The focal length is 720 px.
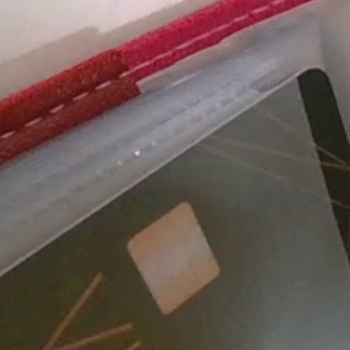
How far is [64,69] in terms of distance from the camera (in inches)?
3.24

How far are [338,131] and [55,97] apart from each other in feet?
0.136

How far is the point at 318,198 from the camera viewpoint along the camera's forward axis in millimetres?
100

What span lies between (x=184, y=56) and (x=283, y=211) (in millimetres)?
25

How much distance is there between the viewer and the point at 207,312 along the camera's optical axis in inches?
3.64

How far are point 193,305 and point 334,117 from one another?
0.108ft

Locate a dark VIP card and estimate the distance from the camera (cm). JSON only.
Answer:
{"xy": [178, 321], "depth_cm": 9.0}

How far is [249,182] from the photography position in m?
0.093

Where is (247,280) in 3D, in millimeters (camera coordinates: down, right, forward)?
(14, 10, 95)

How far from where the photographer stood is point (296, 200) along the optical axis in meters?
0.098

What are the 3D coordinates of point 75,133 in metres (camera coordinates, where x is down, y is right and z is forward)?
(-0.005, -0.011, 0.082)

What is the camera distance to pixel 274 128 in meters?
0.094

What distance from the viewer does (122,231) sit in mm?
84

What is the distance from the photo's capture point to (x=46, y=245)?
80 millimetres
